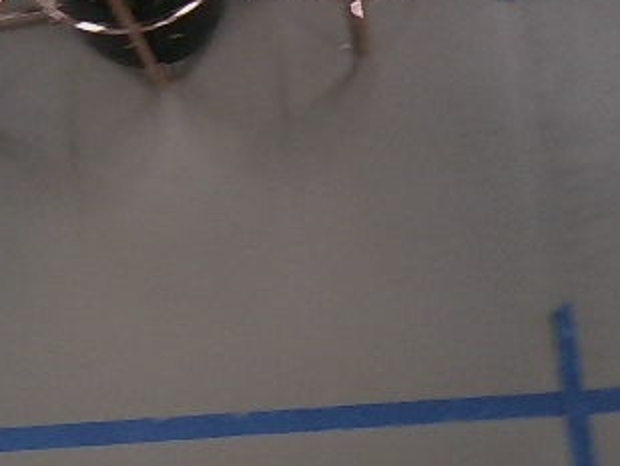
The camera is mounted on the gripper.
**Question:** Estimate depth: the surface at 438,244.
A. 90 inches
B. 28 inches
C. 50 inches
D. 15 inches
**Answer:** D

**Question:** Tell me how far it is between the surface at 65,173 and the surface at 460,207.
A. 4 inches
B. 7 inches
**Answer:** B

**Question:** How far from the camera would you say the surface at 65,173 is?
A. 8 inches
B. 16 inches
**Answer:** B

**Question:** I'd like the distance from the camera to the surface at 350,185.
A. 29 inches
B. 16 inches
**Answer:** B

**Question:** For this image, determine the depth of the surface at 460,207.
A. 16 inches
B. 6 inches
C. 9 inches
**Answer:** A

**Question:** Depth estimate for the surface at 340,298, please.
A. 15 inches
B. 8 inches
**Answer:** A

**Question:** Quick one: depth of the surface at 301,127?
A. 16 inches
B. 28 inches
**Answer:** A

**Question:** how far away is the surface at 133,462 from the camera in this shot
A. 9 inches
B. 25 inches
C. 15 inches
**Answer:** C

